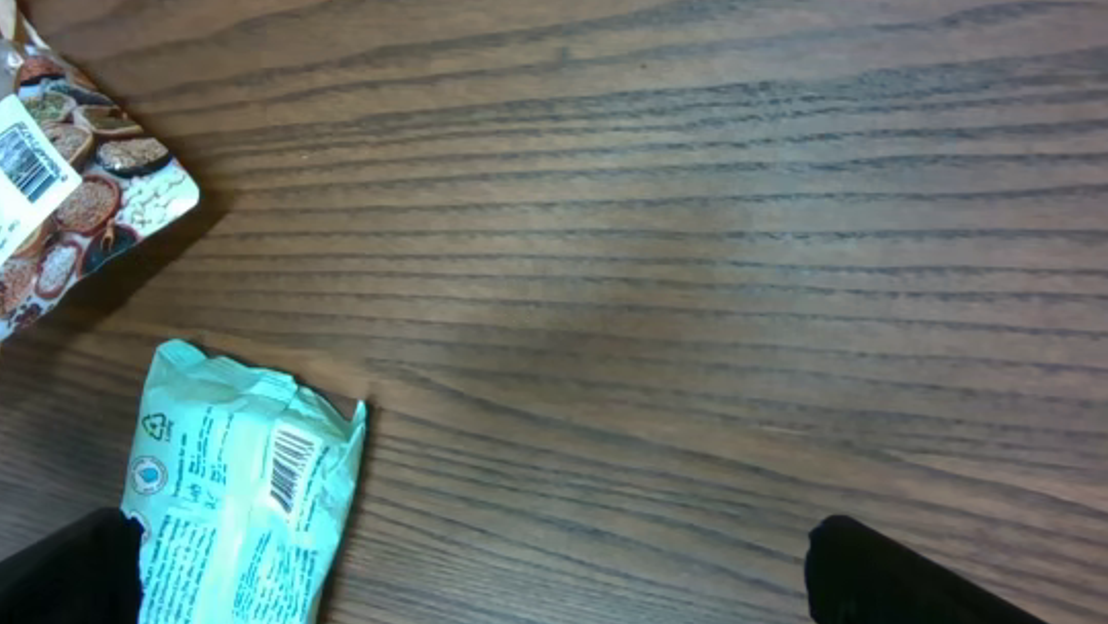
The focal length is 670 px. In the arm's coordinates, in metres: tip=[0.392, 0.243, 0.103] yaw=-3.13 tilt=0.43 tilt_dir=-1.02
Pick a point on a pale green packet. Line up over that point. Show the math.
Pale green packet: at (243, 466)
Where the gripper would land: (575, 396)
Gap right in the image ≈ -0.101 m
Gap up in the image ≈ -0.024 m
Image right, in the arm's axes = (cos(yaw), sin(yaw)) = (cos(-3.13), sin(-3.13)) = (-1.000, -0.012)
Image up, in the arm's axes = (-sin(yaw), cos(yaw)) = (0.012, -1.000)
Move = gap right × image right + gap up × image up = -0.101 × (-1.000, -0.012) + (-0.024) × (0.012, -1.000) = (0.101, 0.025) m
Goal = tip + move = (0.392, 0.243) + (0.101, 0.025) = (0.493, 0.268) m
Distance to move = √(0.101² + 0.025²) = 0.104 m
Lined up before moving (within 0.02 m)? 0.104 ≥ 0.02, so no
